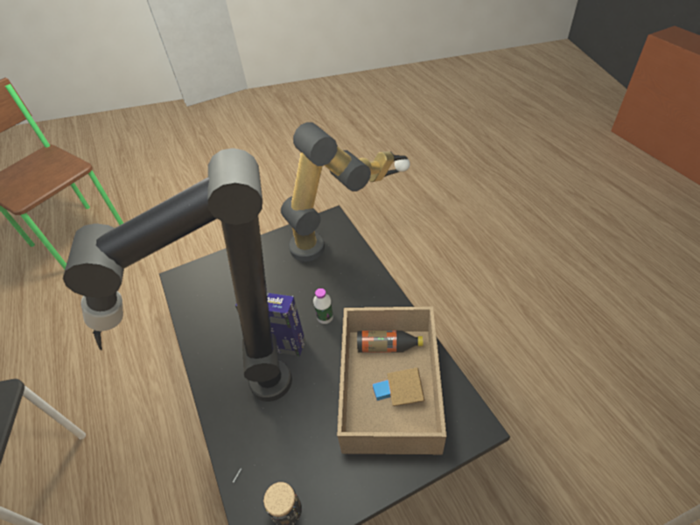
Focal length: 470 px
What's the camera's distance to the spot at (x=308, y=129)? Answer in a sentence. The depth of the spot at (x=308, y=129) is 4.7 feet.
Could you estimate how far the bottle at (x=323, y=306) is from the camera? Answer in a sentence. The distance from the camera to the bottle at (x=323, y=306) is 4.7 feet.
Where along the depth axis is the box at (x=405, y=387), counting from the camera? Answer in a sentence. Along the camera's viewing axis, the box at (x=405, y=387) is 4.2 feet out.
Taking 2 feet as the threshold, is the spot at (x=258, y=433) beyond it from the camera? Yes.
